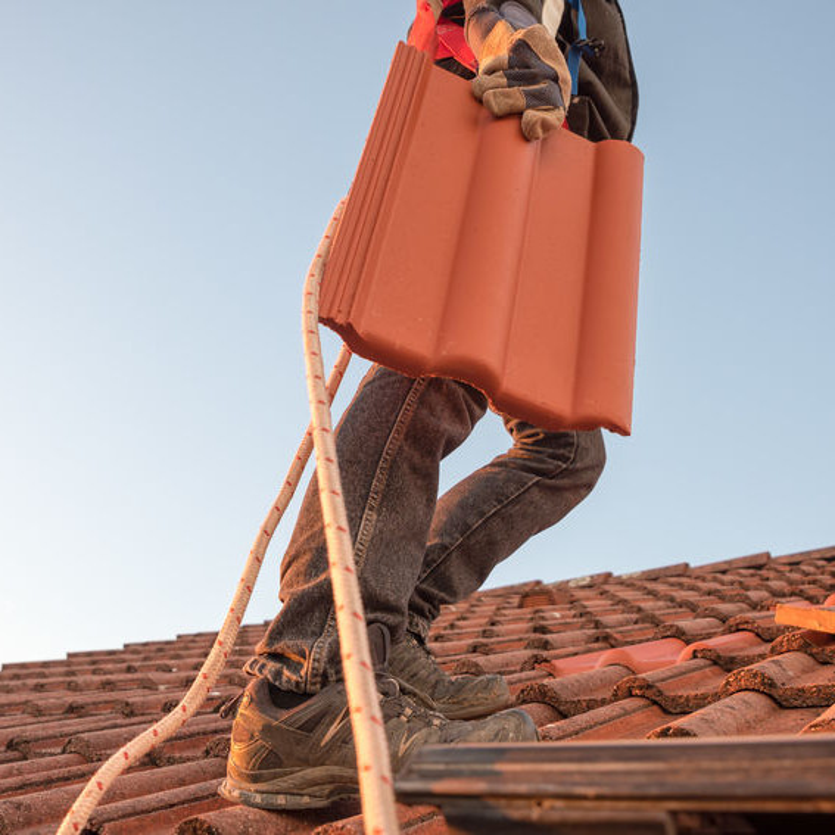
How much is the distance from the work glove at (520, 72) to the terracotta roof tile at (740, 719)? Answer in a sentence.
=> Going straight from the work glove at (520, 72) to the terracotta roof tile at (740, 719) covers 0.73 m.
the dirty boot at (326, 742) how wide
Answer in a sentence.
=> The true width of the dirty boot at (326, 742) is 0.11 m.
Is the curved clay tile at (491, 254) more than 0.75 m wide, edge to edge? Reply YES or NO.
=> NO.
Find the true width of the work glove at (520, 72). Answer in a sentence.
=> The real-world width of the work glove at (520, 72) is close to 0.10 m.
Need the dirty boot at (326, 742)'s length. Answer in a sentence.
=> The estimate for the length of the dirty boot at (326, 742) is 0.29 m.
